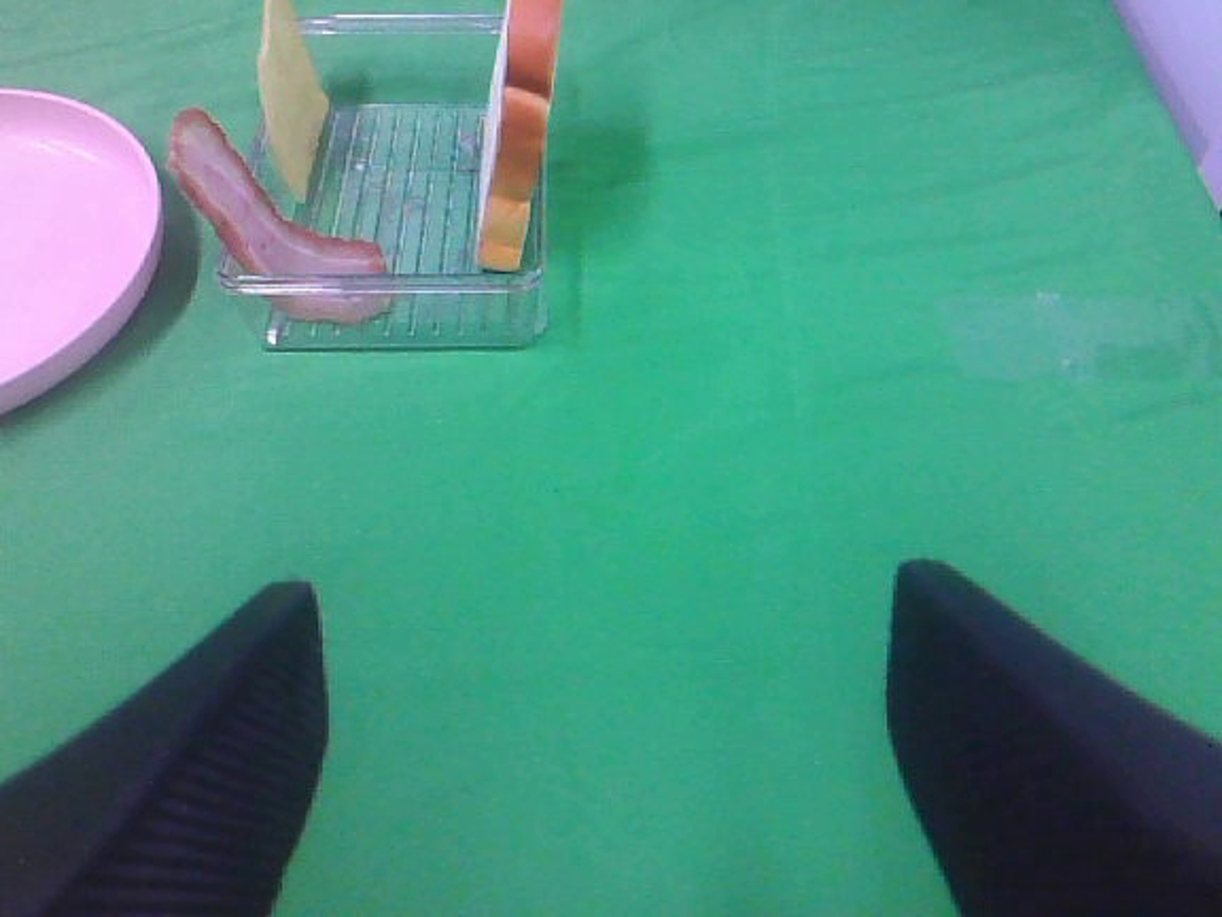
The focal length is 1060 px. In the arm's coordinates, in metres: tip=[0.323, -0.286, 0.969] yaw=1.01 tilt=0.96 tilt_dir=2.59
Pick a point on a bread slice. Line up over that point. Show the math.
Bread slice: at (525, 90)
Where the gripper would land: below the picture
Error right in the picture ≈ -0.022 m
Error up in the picture ≈ 0.287 m
Picture right, in the arm's axes = (cos(yaw), sin(yaw)) = (cos(1.01), sin(1.01)) = (0.532, 0.847)
Picture up, in the arm's axes = (-sin(yaw), cos(yaw)) = (-0.847, 0.532)
Move = error right * picture right + error up * picture up = -0.022 * (0.532, 0.847) + 0.287 * (-0.847, 0.532) = (-0.255, 0.134) m
Goal = tip + move = (0.323, -0.286) + (-0.255, 0.134) = (0.068, -0.152) m
Distance to move = sqrt((-0.255)^2 + 0.134^2) = 0.288 m
Lined up before moving (within 0.02 m)? 0.288 >= 0.02, so no
